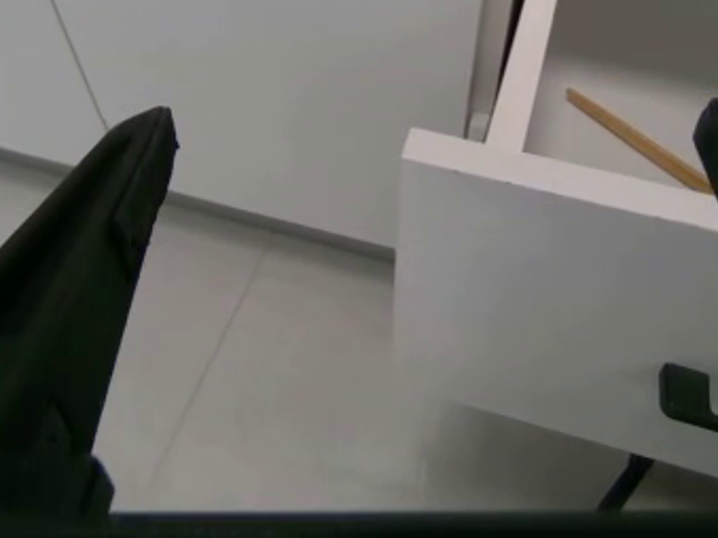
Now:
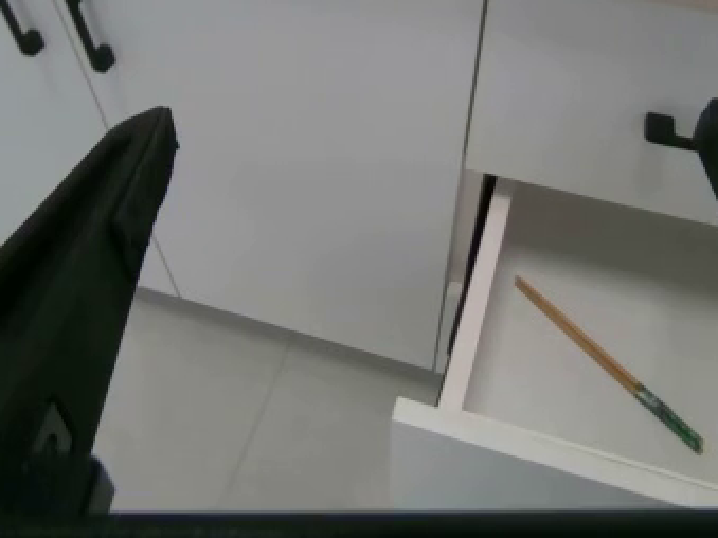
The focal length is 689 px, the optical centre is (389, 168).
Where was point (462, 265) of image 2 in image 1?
[493, 74]
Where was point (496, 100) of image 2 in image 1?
out of view
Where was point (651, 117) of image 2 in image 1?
out of view
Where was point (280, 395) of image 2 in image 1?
[253, 308]
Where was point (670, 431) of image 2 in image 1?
out of view
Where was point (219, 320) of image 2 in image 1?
[180, 223]
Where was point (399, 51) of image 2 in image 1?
out of view
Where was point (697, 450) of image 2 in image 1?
out of view
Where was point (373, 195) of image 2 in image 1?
out of view
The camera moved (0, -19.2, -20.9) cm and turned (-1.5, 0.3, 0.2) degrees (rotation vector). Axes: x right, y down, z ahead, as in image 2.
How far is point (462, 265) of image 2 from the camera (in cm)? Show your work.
Same point in image 1: (493, 74)
Lens distortion: small
Corrected for the turn = (493, 74) rotated by (1.5, -0.3, -0.2) degrees = (489, 55)
Parallax in y = 55 - 265 = -210 px
Pixels from centre = 55 - 168 = -113 px
Depth = (focal length * move down - pixels from centre * move ahead) / parallax = (689 * (-19.2) - (-113) * (-20.9)) / (-210) = (-13228.8 - 2361.7) / (-210) = -15590.5 / (-210) = 74.2 cm
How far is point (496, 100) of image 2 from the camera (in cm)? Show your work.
Same point in image 1: out of view, so can't triangulate
Depth by eye ≈ 55.3 cm
